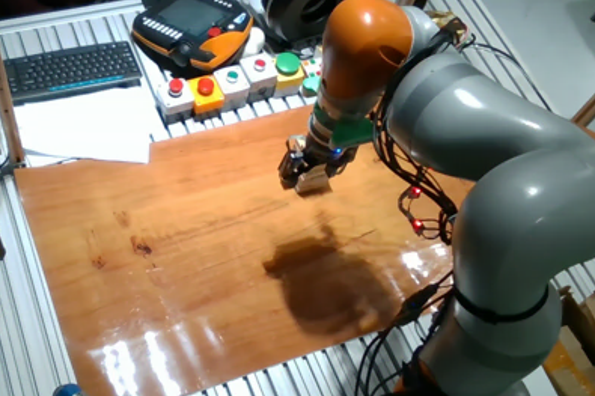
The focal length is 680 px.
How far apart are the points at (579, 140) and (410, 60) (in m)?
0.31
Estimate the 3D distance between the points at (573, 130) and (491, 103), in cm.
9.4
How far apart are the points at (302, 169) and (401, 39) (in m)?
0.35
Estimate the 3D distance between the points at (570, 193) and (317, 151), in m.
0.56
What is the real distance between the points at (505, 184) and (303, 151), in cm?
55.6
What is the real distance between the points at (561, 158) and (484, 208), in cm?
10.1
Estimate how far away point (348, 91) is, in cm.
103.3
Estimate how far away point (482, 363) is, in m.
0.86
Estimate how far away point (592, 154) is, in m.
0.72
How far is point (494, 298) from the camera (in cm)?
77.1
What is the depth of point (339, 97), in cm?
105.8
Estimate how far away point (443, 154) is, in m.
0.84
